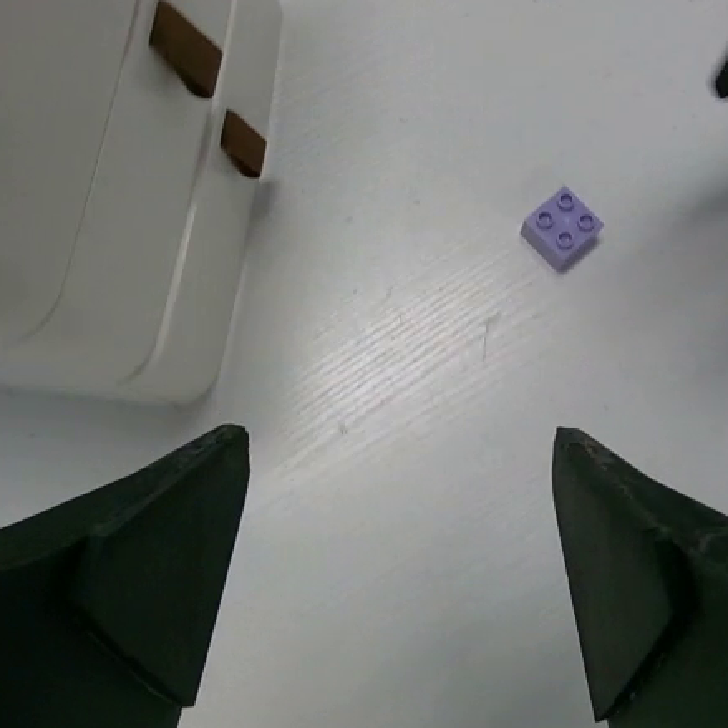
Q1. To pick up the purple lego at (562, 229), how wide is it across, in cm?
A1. 3.6 cm.

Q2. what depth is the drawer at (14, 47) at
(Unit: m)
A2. 0.177 m.

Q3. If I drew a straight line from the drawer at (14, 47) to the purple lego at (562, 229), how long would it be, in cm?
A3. 26.2 cm.

